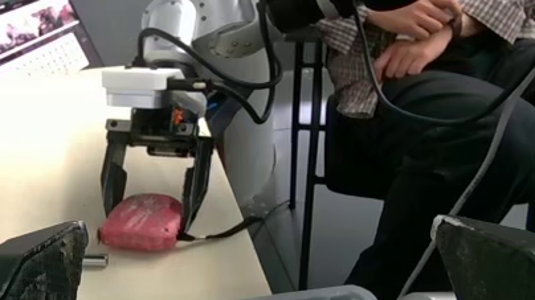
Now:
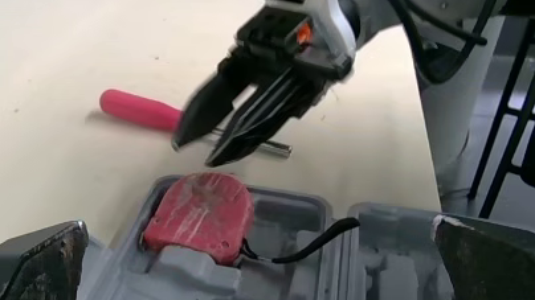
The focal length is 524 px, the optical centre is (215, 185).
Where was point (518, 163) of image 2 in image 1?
[321, 173]
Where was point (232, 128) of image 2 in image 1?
hidden
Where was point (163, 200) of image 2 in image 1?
out of view
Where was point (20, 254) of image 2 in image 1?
on the gripper
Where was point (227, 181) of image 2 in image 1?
out of view
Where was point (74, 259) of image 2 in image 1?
on the gripper
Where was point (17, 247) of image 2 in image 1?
on the gripper
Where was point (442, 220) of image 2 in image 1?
on the gripper
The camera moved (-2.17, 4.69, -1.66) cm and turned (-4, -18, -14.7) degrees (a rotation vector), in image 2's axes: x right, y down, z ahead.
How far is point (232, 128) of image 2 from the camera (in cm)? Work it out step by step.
Same point in image 1: hidden, so can't triangulate
Estimated depth: about 31.1 cm
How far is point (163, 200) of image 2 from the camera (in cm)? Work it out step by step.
Same point in image 1: out of view, so can't triangulate
Estimated depth: about 33.0 cm
